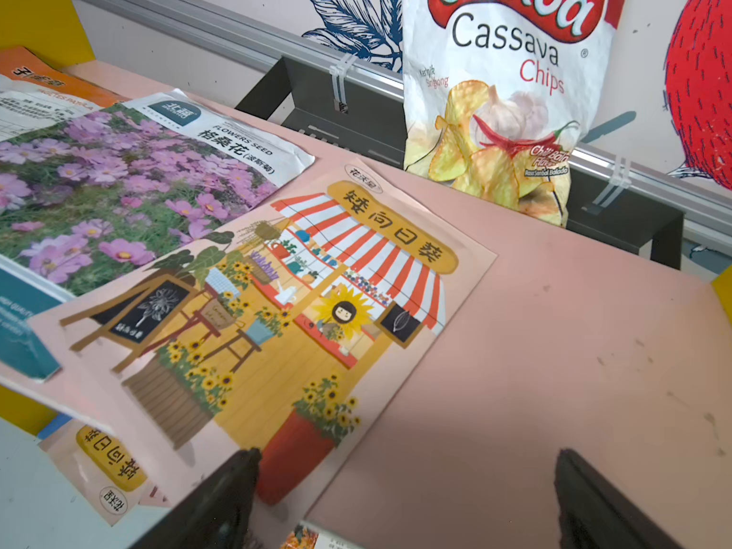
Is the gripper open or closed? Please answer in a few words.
The gripper is open.

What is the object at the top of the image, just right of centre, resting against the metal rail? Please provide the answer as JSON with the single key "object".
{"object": "bag of cassava chips"}

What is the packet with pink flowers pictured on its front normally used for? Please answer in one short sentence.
It holds seeds that are planted to grow flowers.

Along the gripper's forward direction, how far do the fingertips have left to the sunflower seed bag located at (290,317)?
Approximately 0.053 metres.

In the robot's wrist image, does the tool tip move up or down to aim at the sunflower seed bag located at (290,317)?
Up.

